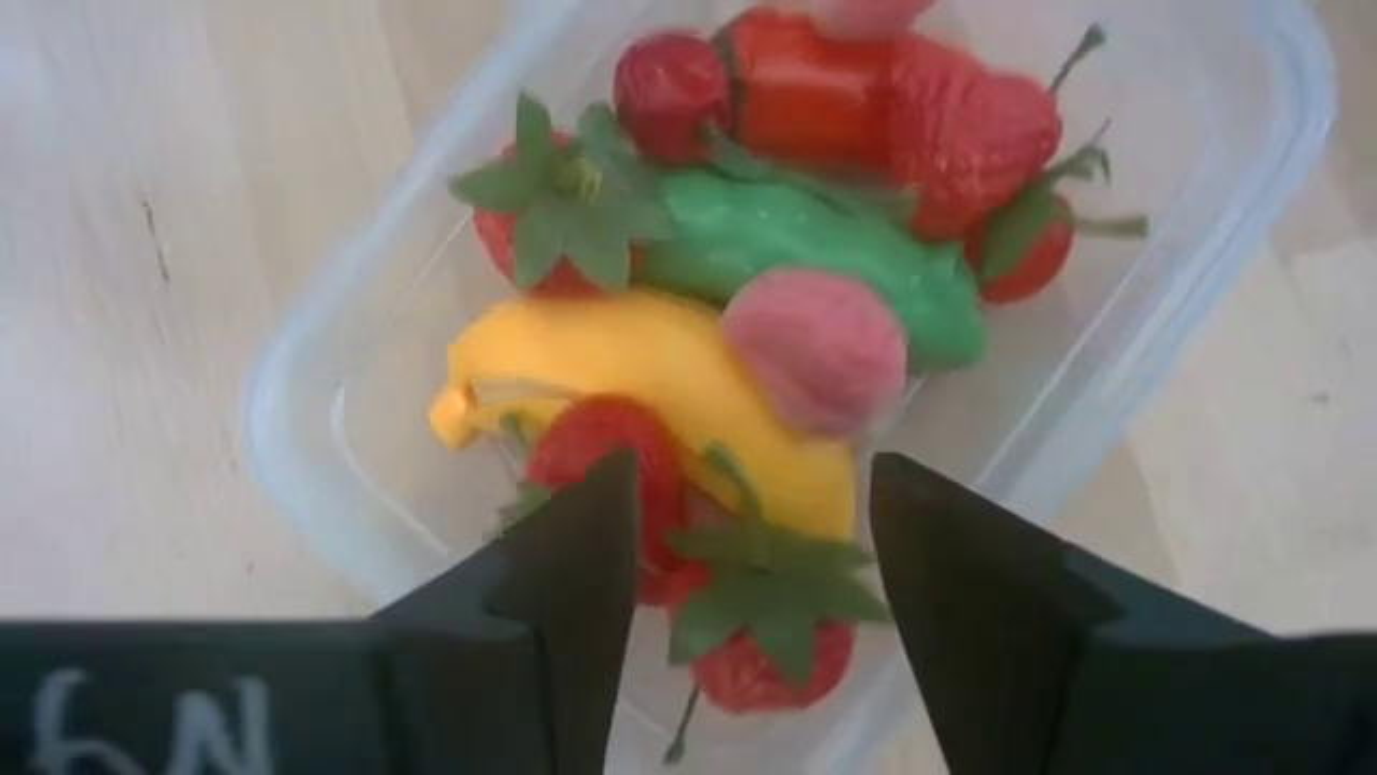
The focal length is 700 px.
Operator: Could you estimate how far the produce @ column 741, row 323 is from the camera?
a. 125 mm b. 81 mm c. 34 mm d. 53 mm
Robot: a. 125 mm
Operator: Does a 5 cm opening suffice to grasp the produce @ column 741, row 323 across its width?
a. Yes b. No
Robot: a. Yes
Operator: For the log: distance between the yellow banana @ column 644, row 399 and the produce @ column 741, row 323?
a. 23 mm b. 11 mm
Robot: a. 23 mm
